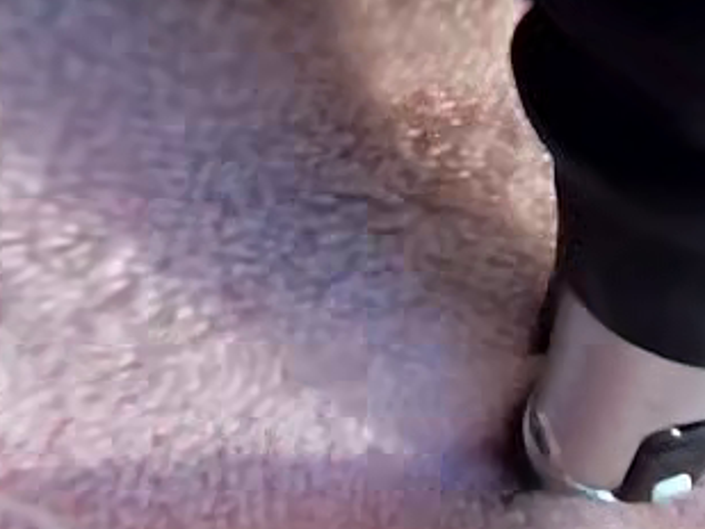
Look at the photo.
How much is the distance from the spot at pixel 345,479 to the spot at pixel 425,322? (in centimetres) approximately 2.2 cm
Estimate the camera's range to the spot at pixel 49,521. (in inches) approximately 3.6 in
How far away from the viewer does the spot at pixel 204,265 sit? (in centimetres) approximately 9.1 cm
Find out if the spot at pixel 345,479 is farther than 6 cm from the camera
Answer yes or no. yes
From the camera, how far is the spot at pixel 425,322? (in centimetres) approximately 9.5 cm
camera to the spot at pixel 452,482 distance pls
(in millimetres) approximately 95 mm
